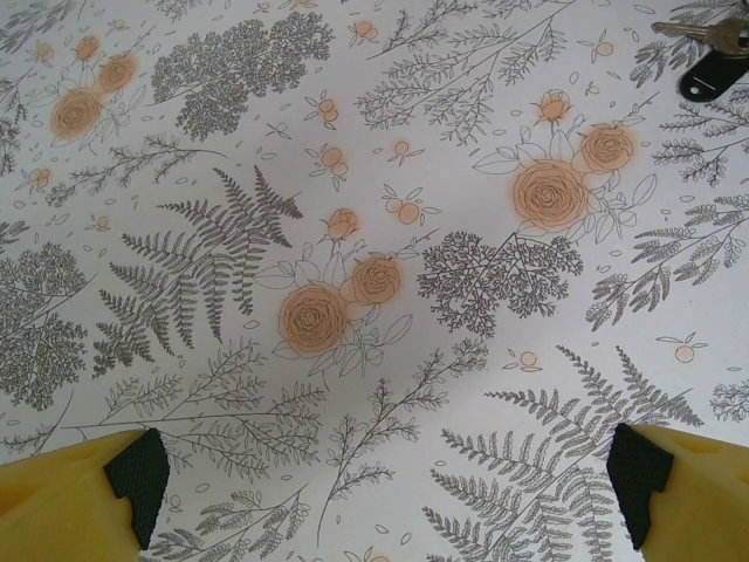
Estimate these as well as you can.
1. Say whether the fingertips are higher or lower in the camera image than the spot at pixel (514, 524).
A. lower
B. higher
B
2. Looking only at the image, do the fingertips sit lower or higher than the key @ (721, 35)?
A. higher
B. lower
B
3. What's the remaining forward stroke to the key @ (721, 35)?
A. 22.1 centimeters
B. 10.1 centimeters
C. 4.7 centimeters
A
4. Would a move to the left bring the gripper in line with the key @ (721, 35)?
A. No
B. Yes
A
